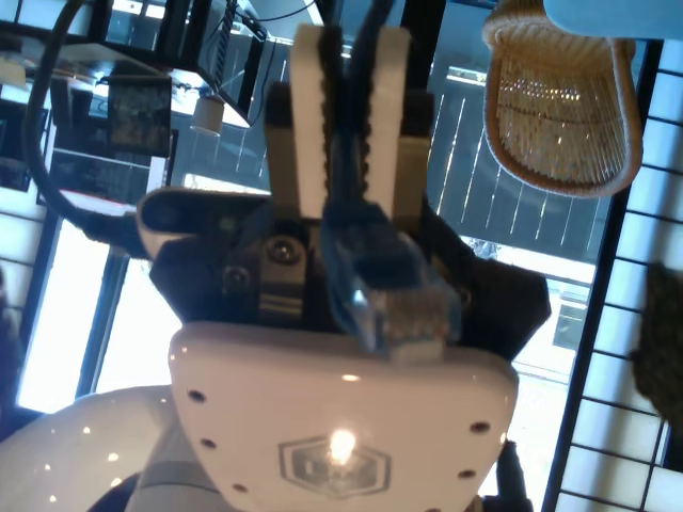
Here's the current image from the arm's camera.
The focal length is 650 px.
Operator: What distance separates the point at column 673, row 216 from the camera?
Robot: 2.20 meters
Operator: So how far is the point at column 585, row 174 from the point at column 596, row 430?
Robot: 0.86 meters
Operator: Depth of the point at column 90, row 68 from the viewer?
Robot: 1.75 meters
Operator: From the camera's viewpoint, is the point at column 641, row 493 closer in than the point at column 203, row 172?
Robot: yes
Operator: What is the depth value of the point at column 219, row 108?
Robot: 1.83 meters
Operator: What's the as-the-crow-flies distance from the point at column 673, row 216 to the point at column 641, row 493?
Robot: 0.94 meters
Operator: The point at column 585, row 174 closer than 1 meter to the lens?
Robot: no
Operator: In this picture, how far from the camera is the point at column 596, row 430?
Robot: 2.21 meters
